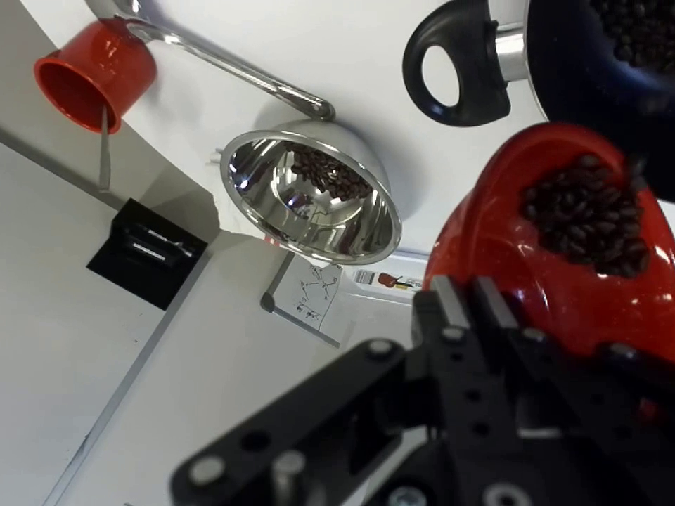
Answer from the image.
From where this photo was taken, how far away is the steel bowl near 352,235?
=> 22.7 inches or so.
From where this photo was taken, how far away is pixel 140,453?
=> 45.7 inches or so.
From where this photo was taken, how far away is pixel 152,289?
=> 49.3 inches or so.
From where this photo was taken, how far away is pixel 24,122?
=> 50.1 inches or so.
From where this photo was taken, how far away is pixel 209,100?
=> 22.9 inches or so.
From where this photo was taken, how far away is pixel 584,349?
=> 8.3 inches or so.
